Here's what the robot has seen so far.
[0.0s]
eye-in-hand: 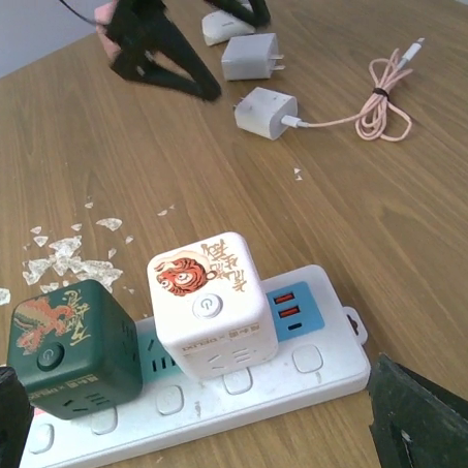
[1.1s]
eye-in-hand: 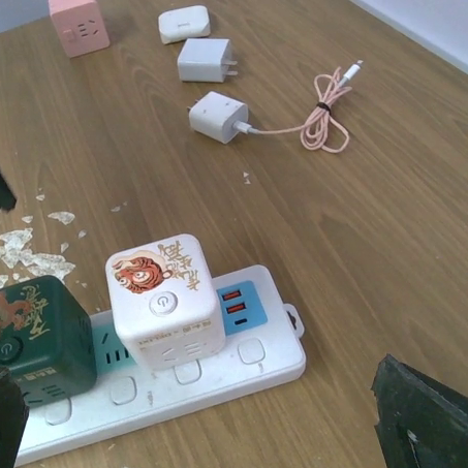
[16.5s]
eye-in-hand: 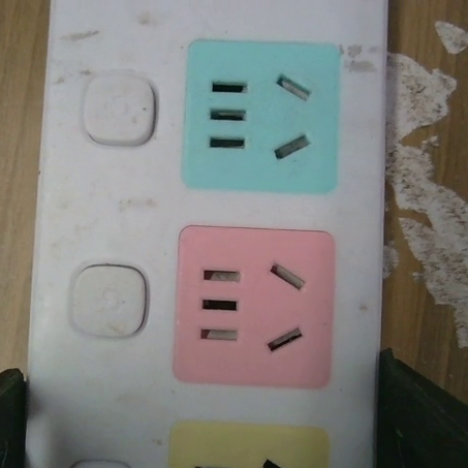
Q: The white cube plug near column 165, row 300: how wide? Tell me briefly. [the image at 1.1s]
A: My estimate is 2.2 inches.
